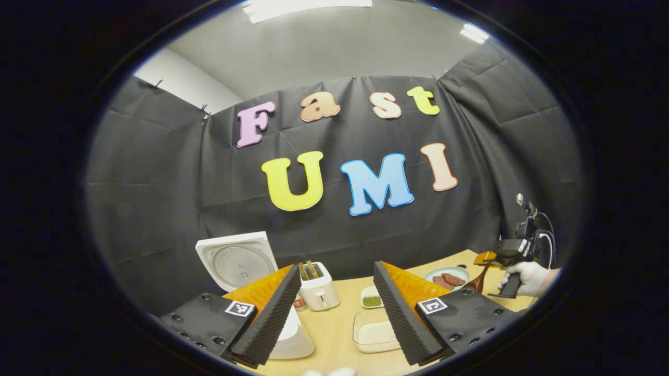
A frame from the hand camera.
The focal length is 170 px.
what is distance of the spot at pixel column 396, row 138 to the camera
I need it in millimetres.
About 903 millimetres.
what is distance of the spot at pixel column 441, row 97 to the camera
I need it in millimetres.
About 846 millimetres.
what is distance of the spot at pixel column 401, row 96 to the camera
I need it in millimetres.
About 911 millimetres.
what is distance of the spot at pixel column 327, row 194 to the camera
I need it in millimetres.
About 906 millimetres.
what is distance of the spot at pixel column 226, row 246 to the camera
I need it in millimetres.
About 423 millimetres.
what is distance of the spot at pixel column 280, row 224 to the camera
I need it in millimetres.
About 893 millimetres.
